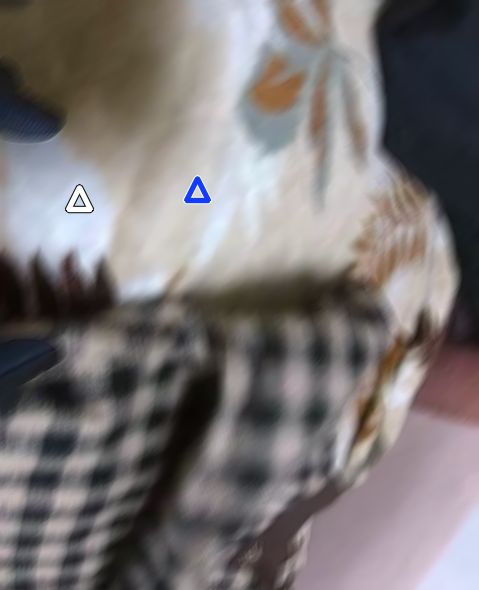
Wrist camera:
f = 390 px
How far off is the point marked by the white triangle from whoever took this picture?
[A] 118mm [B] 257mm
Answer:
A
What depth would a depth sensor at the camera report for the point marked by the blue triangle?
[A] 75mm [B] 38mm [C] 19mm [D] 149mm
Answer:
D
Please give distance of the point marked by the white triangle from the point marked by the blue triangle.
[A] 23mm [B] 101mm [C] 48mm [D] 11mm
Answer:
C
